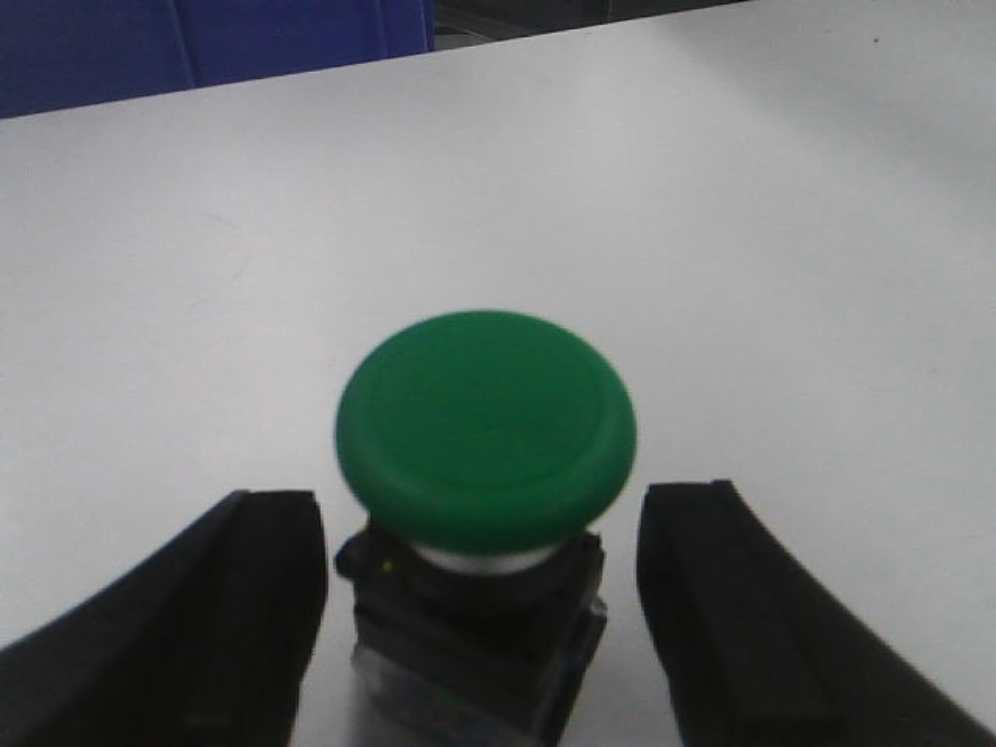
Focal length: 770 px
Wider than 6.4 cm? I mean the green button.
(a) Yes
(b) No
(b) No
